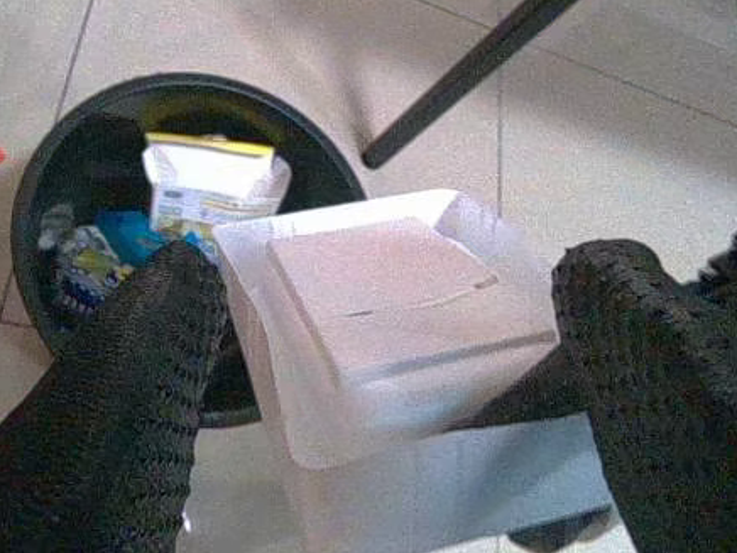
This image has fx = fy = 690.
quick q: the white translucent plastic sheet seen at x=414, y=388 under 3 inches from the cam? No
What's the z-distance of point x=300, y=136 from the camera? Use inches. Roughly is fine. 21 inches or so.
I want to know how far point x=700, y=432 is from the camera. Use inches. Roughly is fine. Roughly 3 inches from the viewpoint.
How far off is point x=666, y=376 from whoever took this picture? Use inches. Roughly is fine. Its depth is about 3 inches.
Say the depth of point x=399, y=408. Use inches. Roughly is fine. Roughly 7 inches.
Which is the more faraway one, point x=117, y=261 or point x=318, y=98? It would be point x=318, y=98.
